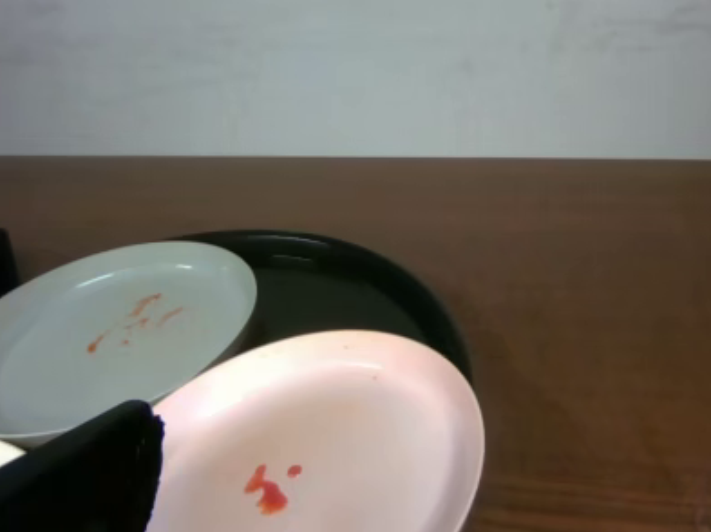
left or right the grey plate seen at (93,339) = Left.
tool tip to the grey plate seen at (93,339) along axis = 25.3 centimetres.
